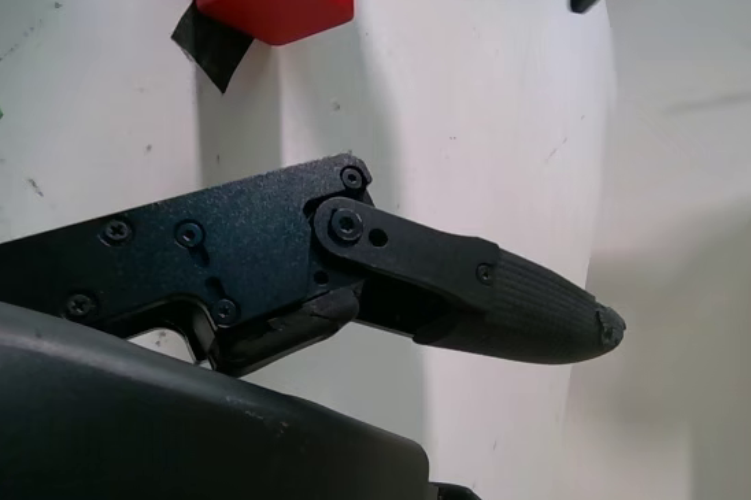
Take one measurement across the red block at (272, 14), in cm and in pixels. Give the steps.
Physical size ≈ 6.2 cm
Edge pixels: (204, 14), (352, 14)
Size in the image = 352 - 204 = 148 px
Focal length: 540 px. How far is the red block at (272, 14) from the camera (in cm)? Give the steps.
Distance from the camera = focal length · physical size / size in the image = 540 · 6.2 / 148 = 22.6 cm
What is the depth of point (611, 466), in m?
0.749
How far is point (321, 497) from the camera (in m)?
0.074
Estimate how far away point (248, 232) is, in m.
0.082
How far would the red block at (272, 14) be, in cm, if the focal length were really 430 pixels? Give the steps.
Distance from the camera = focal length · physical size / size in the image = 430 · 6.2 / 148 = 18.0 cm
